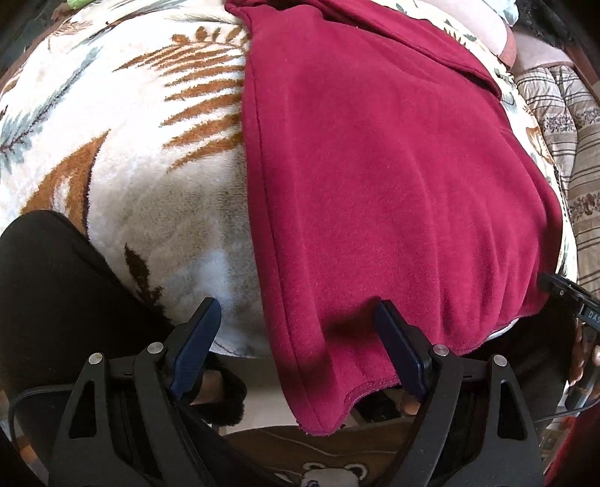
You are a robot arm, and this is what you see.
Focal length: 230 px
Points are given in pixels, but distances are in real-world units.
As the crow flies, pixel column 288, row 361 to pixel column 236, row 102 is 5.3 inches.
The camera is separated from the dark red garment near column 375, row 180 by 4.5 inches.
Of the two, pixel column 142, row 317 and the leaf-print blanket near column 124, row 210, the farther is pixel column 142, row 317.
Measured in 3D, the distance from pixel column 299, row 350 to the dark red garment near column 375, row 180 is 3.6 inches.
